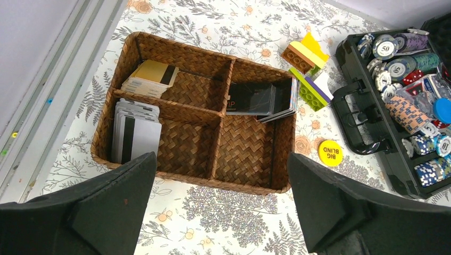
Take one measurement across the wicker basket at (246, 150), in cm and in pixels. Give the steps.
Physical size ≈ 19.4 cm
Edge pixels: (187, 182), (212, 51)
Size in the image = √((212 - 187)² + (182 - 51)²) = 133 px
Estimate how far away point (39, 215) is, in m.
0.06
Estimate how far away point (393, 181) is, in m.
0.43
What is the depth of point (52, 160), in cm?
32.6
